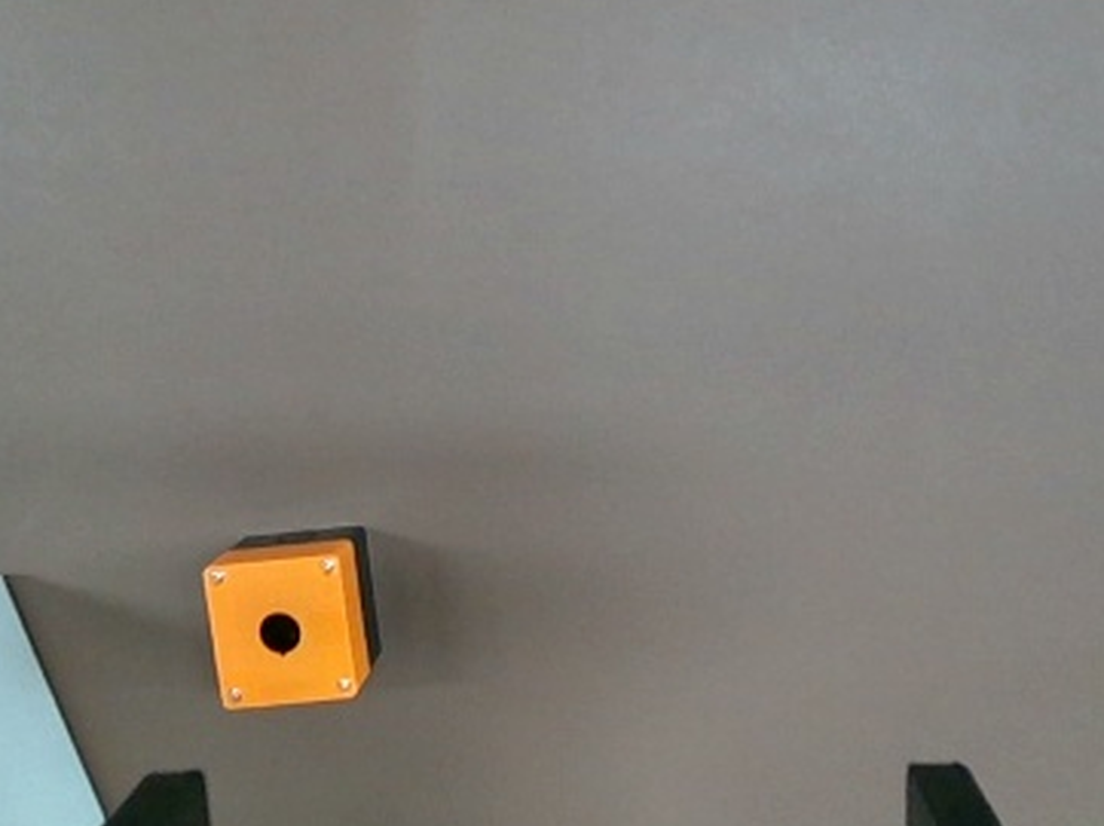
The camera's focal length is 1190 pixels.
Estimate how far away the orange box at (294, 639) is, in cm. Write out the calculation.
Real size: about 8.6 cm
Endpoints: (283, 536), (302, 700)
Size in the image = sqrt((302 - 283)^2 + (700 - 536)^2) = 165 px
Distance from the camera = focal length * real size / size in the image = 1190 * 8.6 / 165 = 62.0 cm
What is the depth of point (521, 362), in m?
0.66
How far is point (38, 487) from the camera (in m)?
0.67
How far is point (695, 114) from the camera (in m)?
0.64
